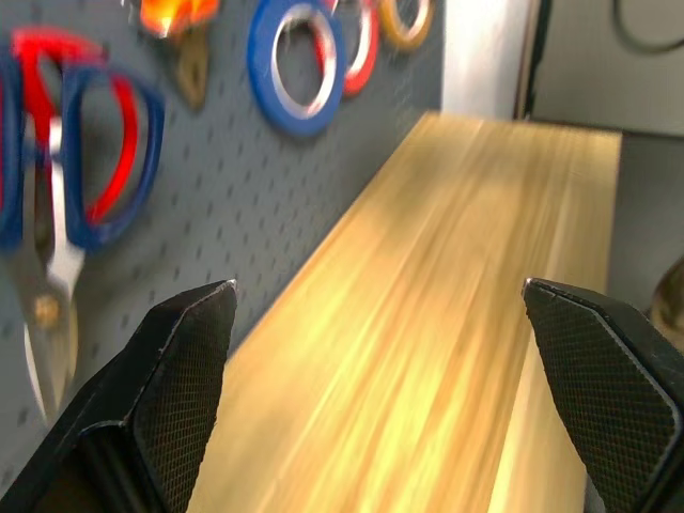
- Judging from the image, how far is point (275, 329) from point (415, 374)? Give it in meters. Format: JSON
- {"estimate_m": 0.131}
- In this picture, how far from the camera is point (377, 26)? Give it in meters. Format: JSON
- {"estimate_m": 0.449}
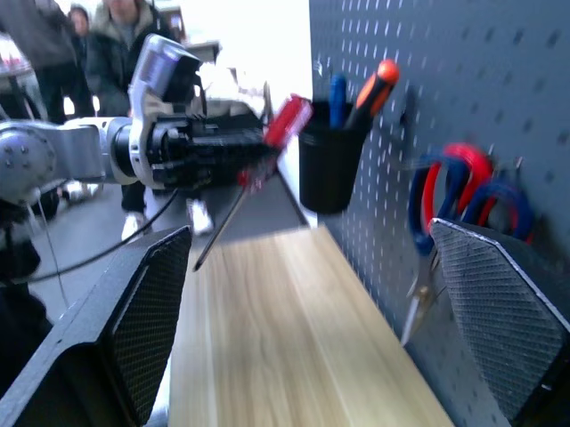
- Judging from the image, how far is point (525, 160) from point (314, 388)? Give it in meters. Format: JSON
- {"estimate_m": 0.302}
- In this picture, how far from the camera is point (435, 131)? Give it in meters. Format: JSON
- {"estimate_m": 0.305}
